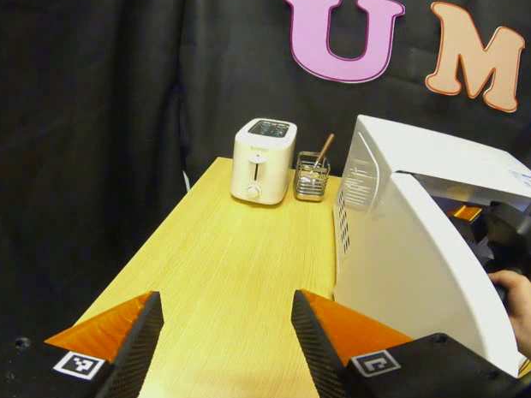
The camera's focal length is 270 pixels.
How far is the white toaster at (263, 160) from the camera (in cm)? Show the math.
True span ≈ 11.6 cm
Endpoints: (233, 157), (290, 164)
Span in the image = √((290 - 233)² + (164 - 157)²) = 57 px
Distance = focal length · true span / span in the image = 270 · 11.6 / 57 = 54.9 cm
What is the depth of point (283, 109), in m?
0.730
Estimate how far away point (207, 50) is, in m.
0.694
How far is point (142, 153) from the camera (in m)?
0.732
